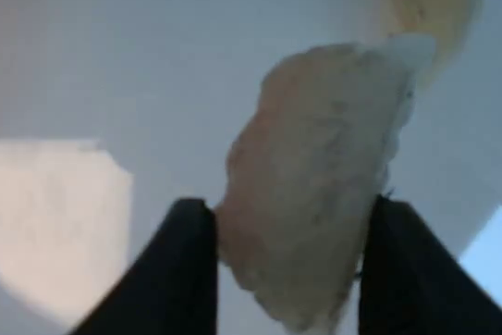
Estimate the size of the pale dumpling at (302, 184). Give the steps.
Real span ≈ 3.7 cm
Edges: (261, 306), (351, 43)
Span in the image = √((351 - 261)² + (306 - 43)²) = 278 px
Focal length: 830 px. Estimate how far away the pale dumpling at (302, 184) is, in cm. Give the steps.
Depth = focal length × real span / span in the image = 830 × 3.7 / 278 = 11.0 cm
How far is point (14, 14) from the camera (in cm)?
15.9
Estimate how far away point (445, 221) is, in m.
0.184
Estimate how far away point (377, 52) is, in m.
0.110
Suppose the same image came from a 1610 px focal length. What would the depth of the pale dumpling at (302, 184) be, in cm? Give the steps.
Depth = focal length × real span / span in the image = 1610 × 3.7 / 278 = 21.4 cm
